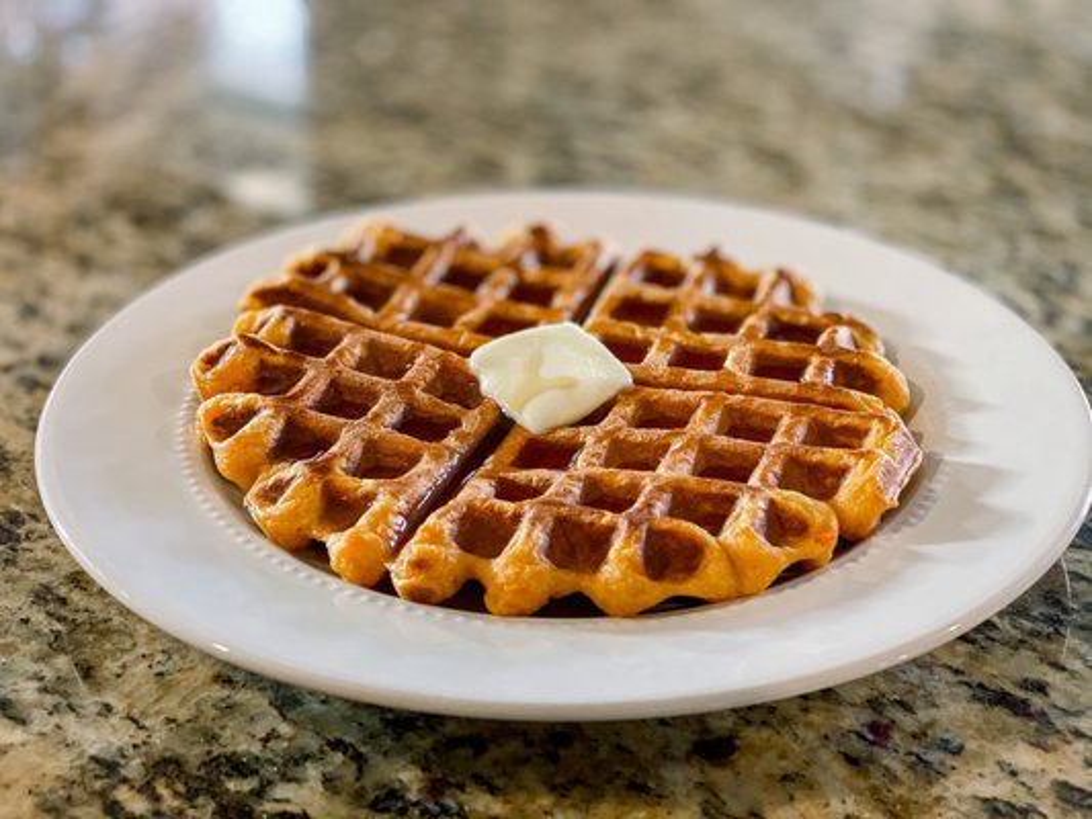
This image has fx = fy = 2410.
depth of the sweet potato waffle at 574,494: 0.572 m
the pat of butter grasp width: 0.027 m
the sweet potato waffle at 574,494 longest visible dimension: 0.180 m
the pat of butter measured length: 0.040 m
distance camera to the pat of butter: 0.607 m
